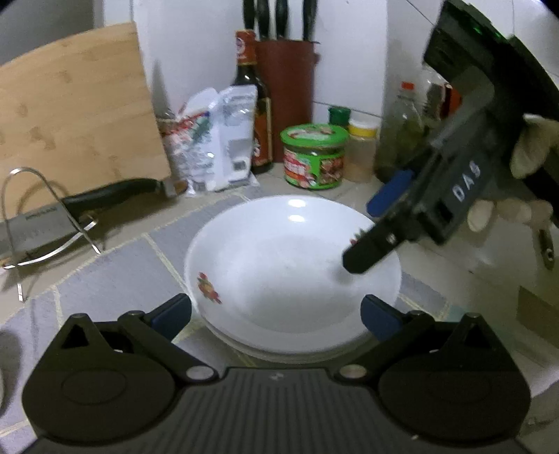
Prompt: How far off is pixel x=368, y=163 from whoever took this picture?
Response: Approximately 0.396 m

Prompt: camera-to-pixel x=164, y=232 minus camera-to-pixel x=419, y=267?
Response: Approximately 0.054 m

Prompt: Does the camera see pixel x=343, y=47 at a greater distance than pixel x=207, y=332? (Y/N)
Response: Y

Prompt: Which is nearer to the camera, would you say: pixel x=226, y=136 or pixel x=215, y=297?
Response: Pixel x=215, y=297

